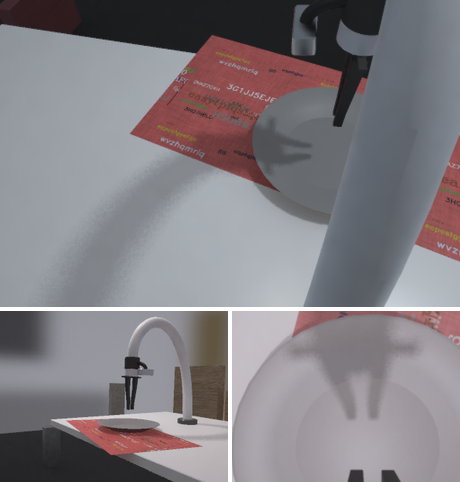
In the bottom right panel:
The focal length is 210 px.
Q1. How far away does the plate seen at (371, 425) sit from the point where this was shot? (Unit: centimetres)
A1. Approximately 20.8 cm.

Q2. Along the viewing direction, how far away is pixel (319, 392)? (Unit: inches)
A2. Roughly 8.1 in from the viewpoint.

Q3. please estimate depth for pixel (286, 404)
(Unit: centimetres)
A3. Estimated at 20.3 cm.

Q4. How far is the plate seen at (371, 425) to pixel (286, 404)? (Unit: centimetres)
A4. Best guess: 8.4 cm.

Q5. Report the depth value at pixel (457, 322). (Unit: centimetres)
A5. Roughly 20.1 cm.

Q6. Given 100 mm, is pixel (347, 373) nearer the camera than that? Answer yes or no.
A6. no

